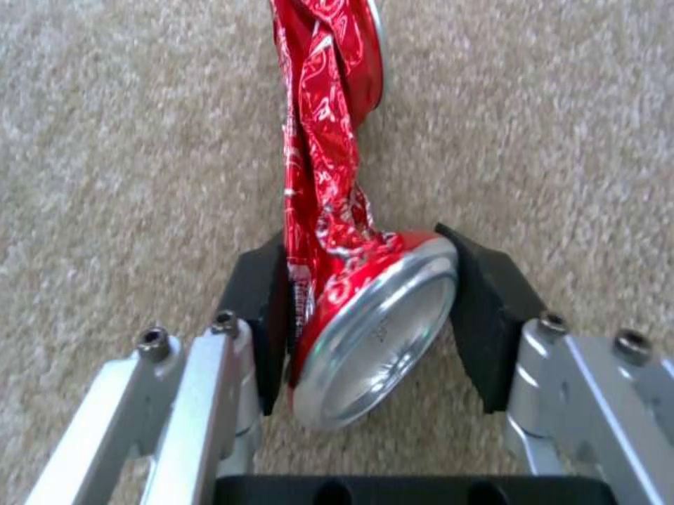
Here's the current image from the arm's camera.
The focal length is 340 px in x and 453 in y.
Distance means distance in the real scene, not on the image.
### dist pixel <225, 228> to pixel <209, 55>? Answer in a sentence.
It's about 6.0 centimeters.

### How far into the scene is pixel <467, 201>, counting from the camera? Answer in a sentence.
It's roughly 12.7 centimeters from the lens.

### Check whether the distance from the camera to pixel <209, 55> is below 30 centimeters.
Yes

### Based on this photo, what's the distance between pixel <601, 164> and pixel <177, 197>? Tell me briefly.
Roughly 16.1 centimeters in a straight line.

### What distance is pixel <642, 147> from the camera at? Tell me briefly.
About 12.5 centimeters from the camera.

